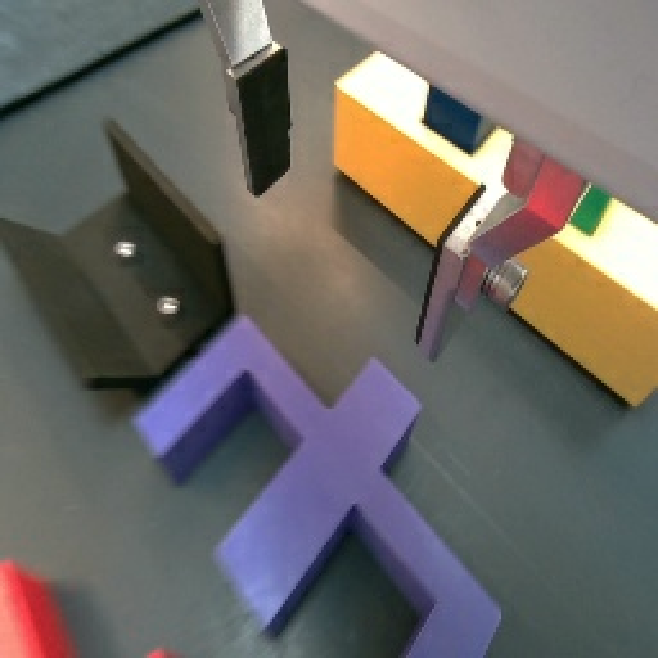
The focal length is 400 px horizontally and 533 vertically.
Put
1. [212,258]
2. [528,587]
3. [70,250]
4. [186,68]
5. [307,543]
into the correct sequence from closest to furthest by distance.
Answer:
[307,543]
[528,587]
[212,258]
[70,250]
[186,68]

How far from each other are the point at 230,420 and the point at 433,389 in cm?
11.5

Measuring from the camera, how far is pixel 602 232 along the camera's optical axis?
8.36 inches

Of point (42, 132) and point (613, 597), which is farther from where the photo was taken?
point (42, 132)

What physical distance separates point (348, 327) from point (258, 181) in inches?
3.59

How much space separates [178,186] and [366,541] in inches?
9.30

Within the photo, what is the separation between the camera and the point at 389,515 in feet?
0.555

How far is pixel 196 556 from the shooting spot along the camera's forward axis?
0.189m

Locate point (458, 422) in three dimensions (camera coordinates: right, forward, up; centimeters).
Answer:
(7.6, 22.1, -3.9)

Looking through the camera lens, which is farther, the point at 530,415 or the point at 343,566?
the point at 530,415

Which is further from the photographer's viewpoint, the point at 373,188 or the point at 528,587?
the point at 373,188

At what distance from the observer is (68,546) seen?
0.190 metres

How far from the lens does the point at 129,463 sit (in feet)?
0.685

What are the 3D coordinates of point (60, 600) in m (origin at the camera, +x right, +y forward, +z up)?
(-0.118, 0.180, -0.092)

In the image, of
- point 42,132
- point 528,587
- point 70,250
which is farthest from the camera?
point 42,132

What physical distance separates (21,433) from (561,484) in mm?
288

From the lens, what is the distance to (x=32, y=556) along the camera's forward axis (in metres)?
0.188

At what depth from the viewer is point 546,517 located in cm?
19.9

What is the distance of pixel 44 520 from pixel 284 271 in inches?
6.55

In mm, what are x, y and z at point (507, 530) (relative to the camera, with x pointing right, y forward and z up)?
(91, 196, -75)

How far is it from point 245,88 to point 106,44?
0.304 metres

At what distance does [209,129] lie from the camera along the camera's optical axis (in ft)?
1.111

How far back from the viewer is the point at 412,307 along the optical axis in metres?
0.257
